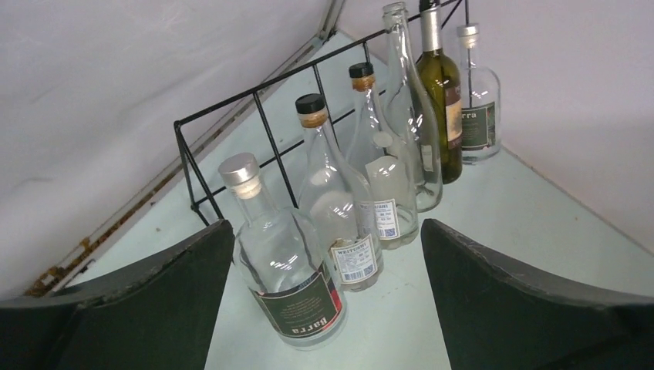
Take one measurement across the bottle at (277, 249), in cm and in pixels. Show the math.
Real size ≈ 8.5 cm
Edge pixels: (240, 273), (314, 227)
Size in pixels = sqrt((314 - 240)^2 + (273 - 227)^2) = 87 px
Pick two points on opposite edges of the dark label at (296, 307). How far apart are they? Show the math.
Real size ≈ 7.6 cm
Edge pixels: (269, 318), (337, 292)
Size in pixels = sqrt((337 - 269)^2 + (318 - 292)^2) = 73 px
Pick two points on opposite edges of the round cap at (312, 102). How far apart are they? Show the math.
Real size ≈ 2.8 cm
Edge pixels: (295, 106), (324, 101)
Size in pixels = sqrt((324 - 295)^2 + (106 - 101)^2) = 29 px
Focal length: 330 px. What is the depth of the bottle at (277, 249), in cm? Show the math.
Distance from the camera = focal length * real size / size in pixels = 330 * 8.5 / 87 = 32.2 cm
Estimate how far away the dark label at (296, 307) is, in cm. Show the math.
Distance from the camera = focal length * real size / size in pixels = 330 * 7.6 / 73 = 34.4 cm
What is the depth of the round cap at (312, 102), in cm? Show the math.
Distance from the camera = focal length * real size / size in pixels = 330 * 2.8 / 29 = 31.9 cm
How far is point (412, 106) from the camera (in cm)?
45.5
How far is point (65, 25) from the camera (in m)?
0.251
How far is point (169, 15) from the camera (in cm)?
33.4
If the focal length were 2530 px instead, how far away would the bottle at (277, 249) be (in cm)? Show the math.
Distance from the camera = focal length * real size / size in pixels = 2530 * 8.5 / 87 = 247.2 cm
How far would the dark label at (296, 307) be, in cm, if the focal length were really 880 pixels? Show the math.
Distance from the camera = focal length * real size / size in pixels = 880 * 7.6 / 73 = 91.6 cm
